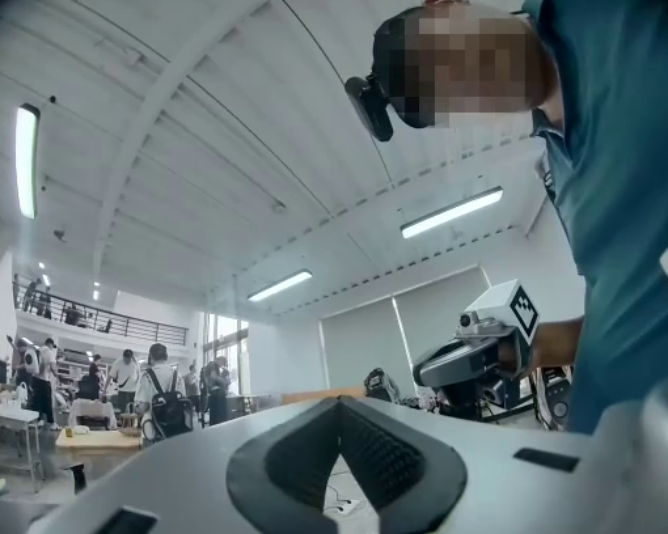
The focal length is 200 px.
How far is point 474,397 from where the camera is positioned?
20.2 centimetres

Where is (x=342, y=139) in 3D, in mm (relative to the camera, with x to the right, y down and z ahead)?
(67, -1019, 1472)

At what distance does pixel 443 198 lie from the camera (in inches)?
84.24

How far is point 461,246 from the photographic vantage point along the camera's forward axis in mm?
3181

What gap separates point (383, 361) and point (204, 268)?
10.943ft

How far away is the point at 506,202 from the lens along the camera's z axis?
2.26m

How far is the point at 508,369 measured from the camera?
181mm

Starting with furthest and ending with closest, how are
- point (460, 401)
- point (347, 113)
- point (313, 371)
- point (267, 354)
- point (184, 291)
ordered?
point (267, 354) → point (313, 371) → point (184, 291) → point (347, 113) → point (460, 401)

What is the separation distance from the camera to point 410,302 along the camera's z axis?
11.318ft

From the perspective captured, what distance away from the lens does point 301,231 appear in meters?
2.31

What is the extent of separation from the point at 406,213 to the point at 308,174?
4.142 ft

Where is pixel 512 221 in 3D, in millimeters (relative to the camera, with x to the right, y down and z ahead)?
(2964, -855, 2669)

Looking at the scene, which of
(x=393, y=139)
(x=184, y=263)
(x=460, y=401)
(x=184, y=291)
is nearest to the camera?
(x=460, y=401)

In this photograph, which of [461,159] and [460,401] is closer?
[460,401]

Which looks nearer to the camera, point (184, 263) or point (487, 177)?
point (487, 177)

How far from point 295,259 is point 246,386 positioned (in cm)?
396.1

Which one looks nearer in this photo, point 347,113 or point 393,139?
point 347,113

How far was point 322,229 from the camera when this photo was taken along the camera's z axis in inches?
92.53

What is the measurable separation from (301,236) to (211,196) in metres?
1.08

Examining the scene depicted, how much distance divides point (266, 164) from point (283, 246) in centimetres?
113.0

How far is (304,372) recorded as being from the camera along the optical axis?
3818mm

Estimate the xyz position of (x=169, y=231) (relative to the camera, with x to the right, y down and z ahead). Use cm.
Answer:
(-179.8, -45.2, 183.2)

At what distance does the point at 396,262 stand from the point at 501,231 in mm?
1968
